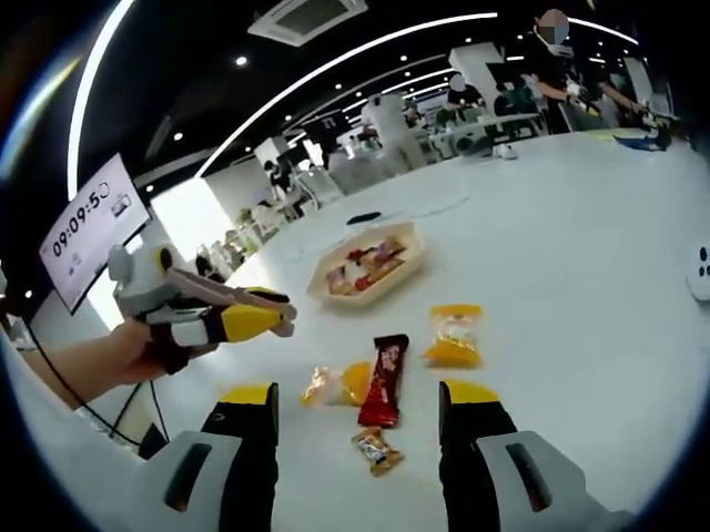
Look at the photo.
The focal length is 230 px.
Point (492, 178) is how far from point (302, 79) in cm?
397
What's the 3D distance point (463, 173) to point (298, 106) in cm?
554
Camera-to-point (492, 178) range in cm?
50
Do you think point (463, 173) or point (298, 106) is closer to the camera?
point (463, 173)
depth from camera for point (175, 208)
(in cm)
374
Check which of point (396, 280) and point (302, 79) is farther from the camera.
point (302, 79)
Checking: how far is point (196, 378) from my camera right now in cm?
36
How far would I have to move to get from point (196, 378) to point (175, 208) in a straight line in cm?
518
